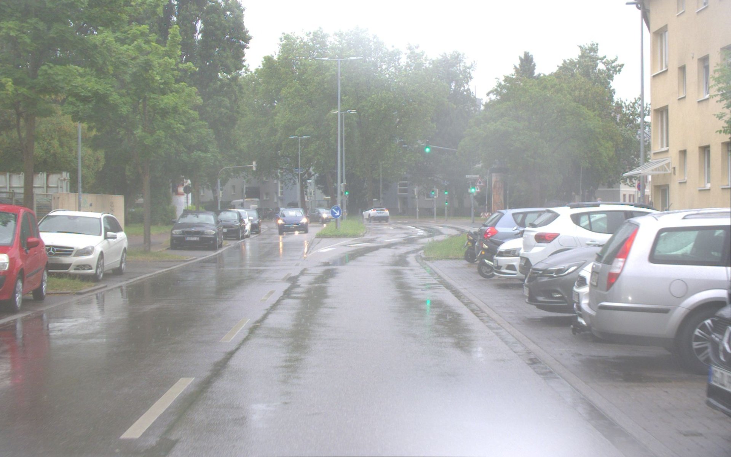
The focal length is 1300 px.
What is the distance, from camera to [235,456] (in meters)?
7.88

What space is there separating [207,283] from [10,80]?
2168 centimetres

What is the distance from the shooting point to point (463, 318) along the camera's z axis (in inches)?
698

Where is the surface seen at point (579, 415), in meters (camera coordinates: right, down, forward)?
(1.60, 1.41, 9.67)

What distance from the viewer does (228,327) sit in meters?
16.2

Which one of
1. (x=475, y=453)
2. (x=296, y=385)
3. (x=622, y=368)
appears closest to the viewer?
(x=475, y=453)

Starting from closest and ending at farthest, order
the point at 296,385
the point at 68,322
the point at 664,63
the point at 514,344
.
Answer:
1. the point at 296,385
2. the point at 514,344
3. the point at 68,322
4. the point at 664,63

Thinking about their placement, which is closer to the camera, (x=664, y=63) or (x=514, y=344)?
(x=514, y=344)

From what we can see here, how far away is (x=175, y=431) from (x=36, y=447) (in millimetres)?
962

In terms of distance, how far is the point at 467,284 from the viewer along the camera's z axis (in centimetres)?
2522

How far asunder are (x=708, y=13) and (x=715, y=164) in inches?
177

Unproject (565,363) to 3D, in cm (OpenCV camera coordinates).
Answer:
(196, 135, 1266)

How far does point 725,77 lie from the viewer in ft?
122

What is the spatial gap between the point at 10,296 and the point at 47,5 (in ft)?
25.0

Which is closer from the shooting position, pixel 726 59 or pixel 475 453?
pixel 475 453

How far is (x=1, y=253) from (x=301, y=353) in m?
7.18

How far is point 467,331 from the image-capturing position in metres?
16.0

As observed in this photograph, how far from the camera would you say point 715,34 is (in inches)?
1513

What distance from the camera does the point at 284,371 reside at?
11958 millimetres

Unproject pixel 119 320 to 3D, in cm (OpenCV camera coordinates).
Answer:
(-522, 206, 2797)

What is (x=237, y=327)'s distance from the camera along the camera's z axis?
53.4ft

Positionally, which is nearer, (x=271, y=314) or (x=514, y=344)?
(x=514, y=344)

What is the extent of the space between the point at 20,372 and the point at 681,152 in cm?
2849
